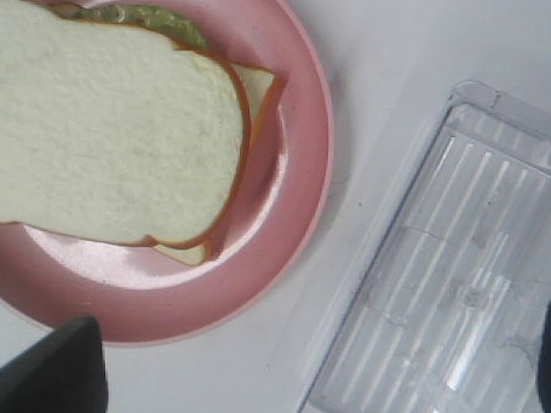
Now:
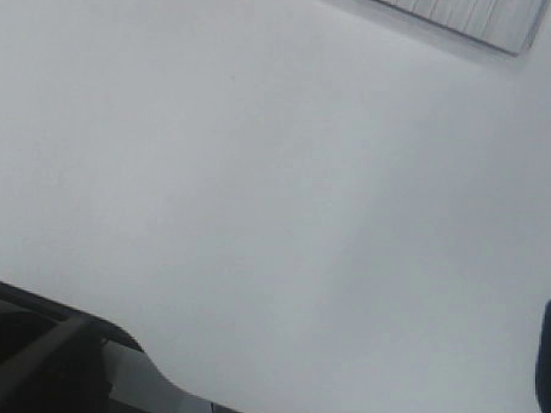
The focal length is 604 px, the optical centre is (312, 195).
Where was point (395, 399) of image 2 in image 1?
out of view
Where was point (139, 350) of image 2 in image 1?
out of view
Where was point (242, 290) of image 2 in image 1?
out of view
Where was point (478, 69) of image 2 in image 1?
out of view
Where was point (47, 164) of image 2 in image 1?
out of view
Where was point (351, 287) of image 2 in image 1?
out of view
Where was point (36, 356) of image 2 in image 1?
on the gripper
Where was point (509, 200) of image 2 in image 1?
out of view
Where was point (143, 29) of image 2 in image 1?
out of view
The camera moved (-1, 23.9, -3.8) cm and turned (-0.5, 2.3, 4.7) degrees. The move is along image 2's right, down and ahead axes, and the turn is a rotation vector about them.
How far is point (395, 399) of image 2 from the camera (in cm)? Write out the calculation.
Match in image 1: out of view, so can't triangulate
Estimated depth ≈ 38.2 cm
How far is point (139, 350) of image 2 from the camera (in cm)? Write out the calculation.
Match in image 1: out of view, so can't triangulate
Estimated depth ≈ 38.1 cm
